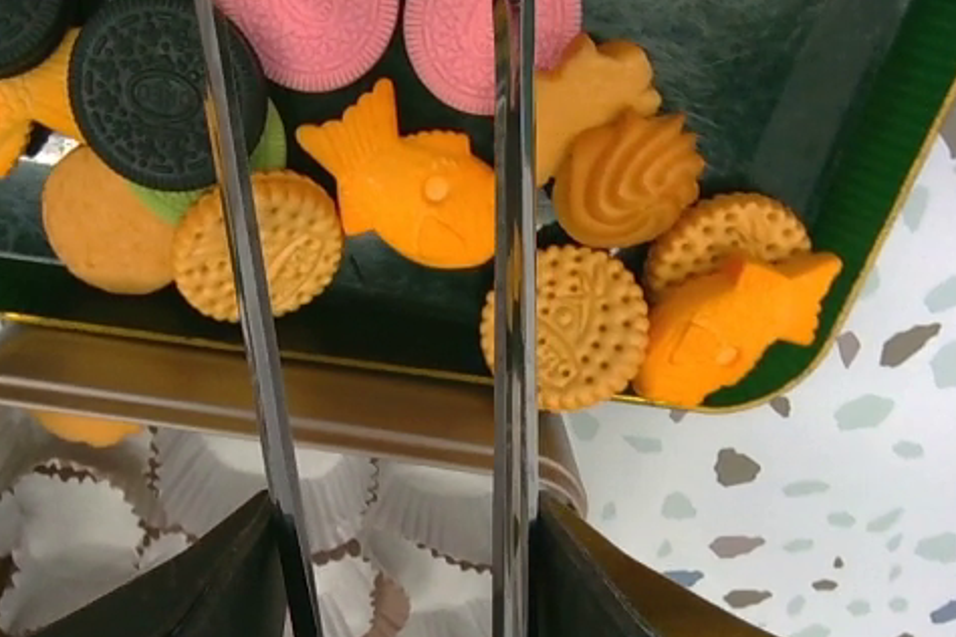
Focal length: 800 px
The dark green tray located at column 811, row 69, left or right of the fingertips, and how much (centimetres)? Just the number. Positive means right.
10.9
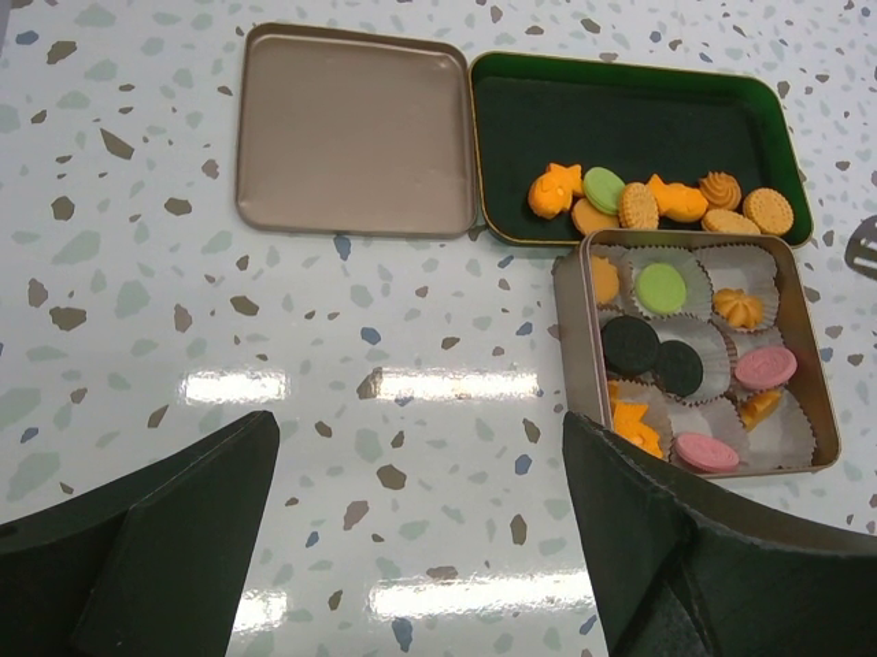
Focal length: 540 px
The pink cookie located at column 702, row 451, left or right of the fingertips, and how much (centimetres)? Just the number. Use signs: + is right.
19.8
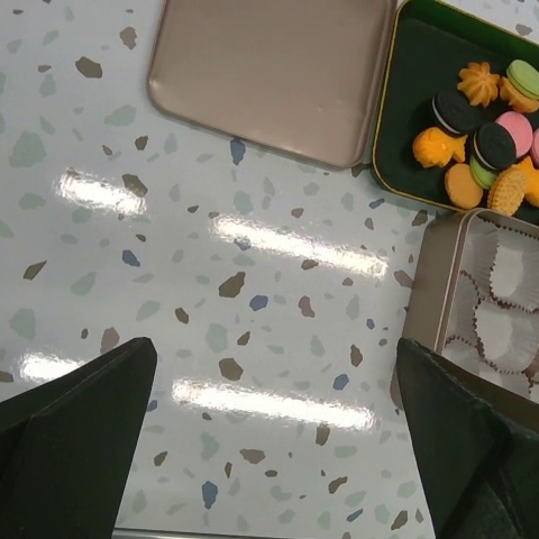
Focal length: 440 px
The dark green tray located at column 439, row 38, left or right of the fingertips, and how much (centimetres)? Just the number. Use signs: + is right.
14.5
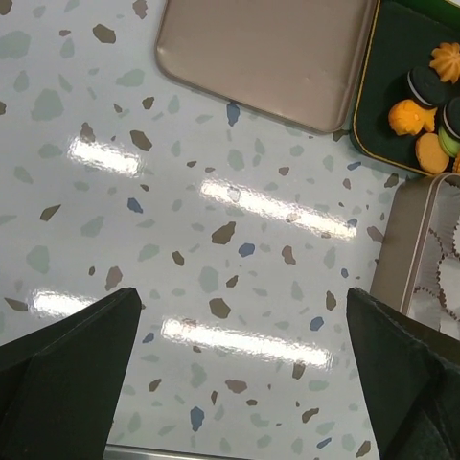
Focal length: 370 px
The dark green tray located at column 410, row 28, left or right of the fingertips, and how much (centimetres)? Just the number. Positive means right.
16.7
